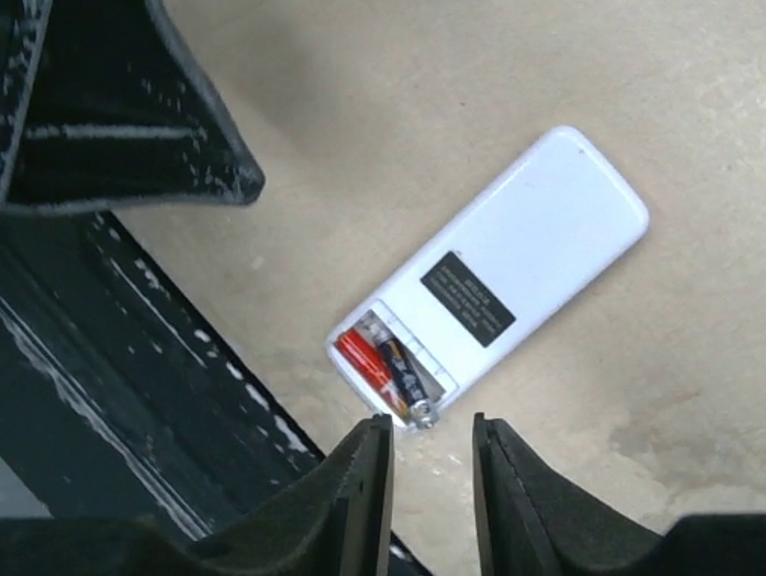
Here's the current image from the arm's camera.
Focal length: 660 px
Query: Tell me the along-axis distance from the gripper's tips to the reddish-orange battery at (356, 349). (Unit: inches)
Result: I'd say 3.4 in.
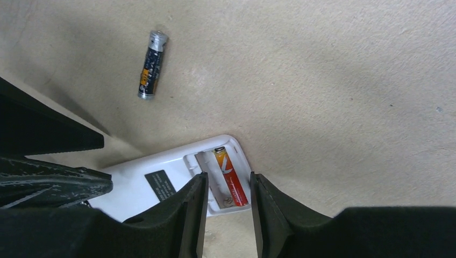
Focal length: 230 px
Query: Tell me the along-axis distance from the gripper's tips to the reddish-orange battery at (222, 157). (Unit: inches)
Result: I'd say 0.4 in.
